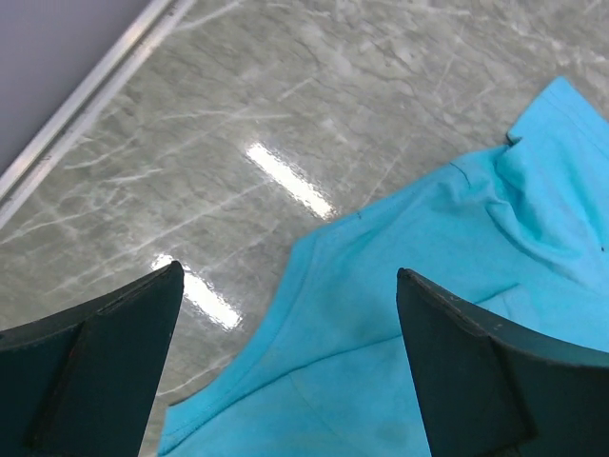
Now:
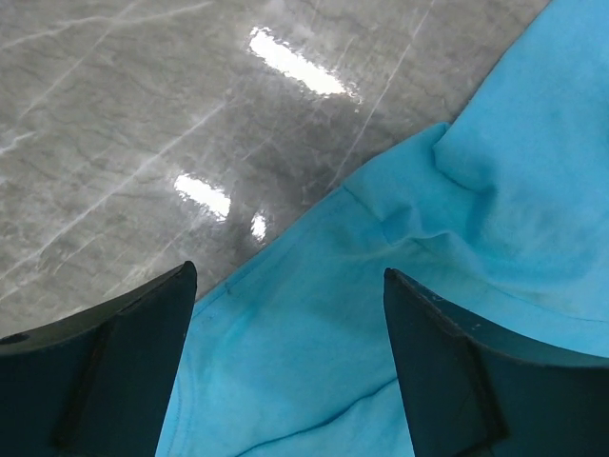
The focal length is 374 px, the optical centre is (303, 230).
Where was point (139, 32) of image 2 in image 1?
[246, 123]
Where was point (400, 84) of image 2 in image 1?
[392, 175]
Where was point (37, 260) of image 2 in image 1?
[134, 254]
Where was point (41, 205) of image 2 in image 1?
[151, 215]
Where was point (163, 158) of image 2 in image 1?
[242, 197]
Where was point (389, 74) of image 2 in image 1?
[387, 168]
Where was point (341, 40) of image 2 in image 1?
[361, 146]
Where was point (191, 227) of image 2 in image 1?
[251, 244]
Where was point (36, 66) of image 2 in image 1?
[177, 131]
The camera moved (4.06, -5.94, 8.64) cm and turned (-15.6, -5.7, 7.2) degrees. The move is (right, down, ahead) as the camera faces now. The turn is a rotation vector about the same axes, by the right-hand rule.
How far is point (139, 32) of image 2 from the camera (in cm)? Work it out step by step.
Same point in image 1: (246, 123)
Lens distortion: small
Without the rotation = (246, 123) rotated by (15.6, 5.7, -7.2) degrees = (258, 10)
Parallax in x = 258 - 139 = 119 px
Pixels from centre = 258 - 303 = -45 px
Depth = (focal length × move right - pixels from centre × move ahead) / parallax = (374 × 4.06 - (-45) × 8.64) / 119 = (1518.44 - (-388.8)) / 119 = 1907.24 / 119 = 16.0 cm
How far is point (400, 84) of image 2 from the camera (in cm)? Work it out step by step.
Same point in image 1: (392, 175)
Lens distortion: small
Without the rotation = (392, 175) rotated by (15.6, 5.7, -7.2) degrees = (427, 45)
Parallax in y = 45 - 84 = -39 px
Pixels from centre = 45 - 230 = -185 px
Depth = (focal length × move down - pixels from centre × move ahead) / parallax = (374 × (-5.94) - (-185) × 8.64) / (-39) = (-2221.56 - (-1598.4)) / (-39) = -623.16 / (-39) = 16.0 cm
